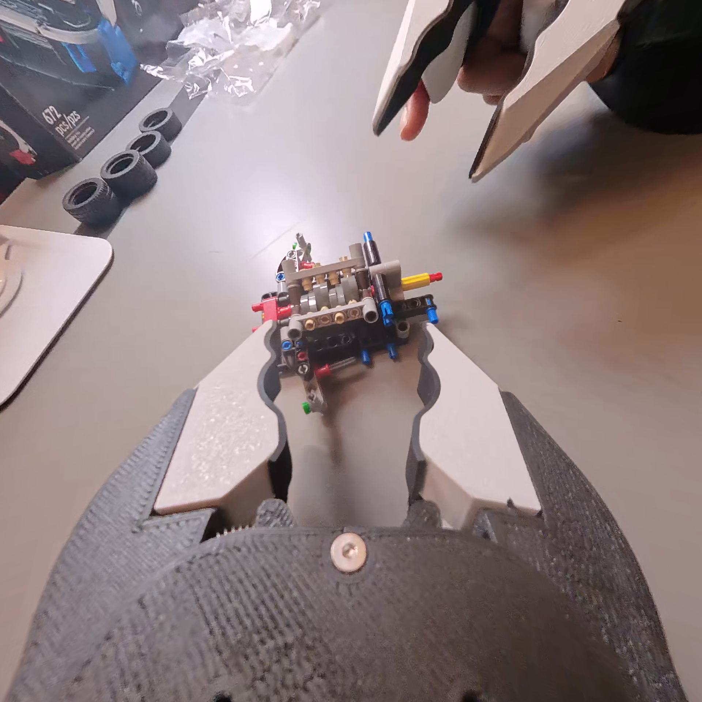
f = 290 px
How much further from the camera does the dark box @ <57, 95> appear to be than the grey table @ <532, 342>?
The camera's distance to the dark box @ <57, 95> is greater than its distance to the grey table @ <532, 342> by 153 millimetres.
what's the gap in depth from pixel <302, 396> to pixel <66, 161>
Pixel <66, 161> sits deeper in the scene than pixel <302, 396>, by 169 millimetres.
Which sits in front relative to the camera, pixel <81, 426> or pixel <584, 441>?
Pixel <81, 426> and pixel <584, 441> differ in depth, and the closer of them is pixel <584, 441>.
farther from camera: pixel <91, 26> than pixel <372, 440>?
yes
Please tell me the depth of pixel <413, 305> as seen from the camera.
In this image, the depth of pixel <413, 305> is roughly 164 millimetres.
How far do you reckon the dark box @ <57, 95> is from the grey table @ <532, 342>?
The direct distance between the dark box @ <57, 95> and the grey table @ <532, 342> works out to 517 millimetres.
